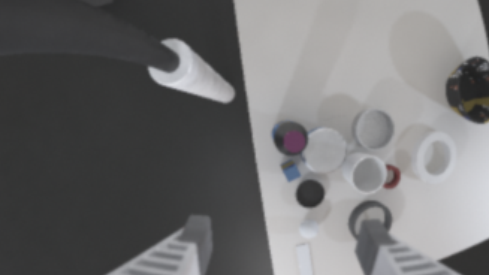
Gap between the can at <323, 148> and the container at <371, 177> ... 0.009 m
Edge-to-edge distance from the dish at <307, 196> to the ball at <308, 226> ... 0.022 m
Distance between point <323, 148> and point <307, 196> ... 0.106 m
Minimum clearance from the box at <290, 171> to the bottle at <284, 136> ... 0.021 m
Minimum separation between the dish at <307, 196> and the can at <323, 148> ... 0.018 m
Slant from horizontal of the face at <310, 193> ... 0 deg
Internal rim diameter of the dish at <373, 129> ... 0.074 m
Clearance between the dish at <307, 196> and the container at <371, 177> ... 0.046 m
